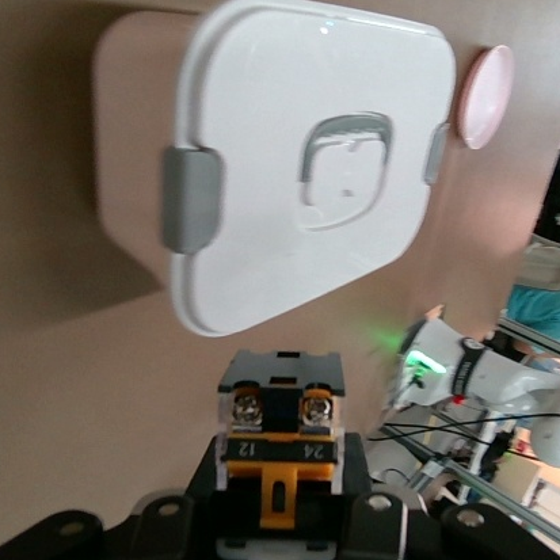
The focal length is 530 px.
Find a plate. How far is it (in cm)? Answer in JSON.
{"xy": [486, 92], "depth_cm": 91.0}
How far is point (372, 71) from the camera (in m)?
0.40
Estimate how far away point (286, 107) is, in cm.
33.9
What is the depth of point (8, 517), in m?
0.48
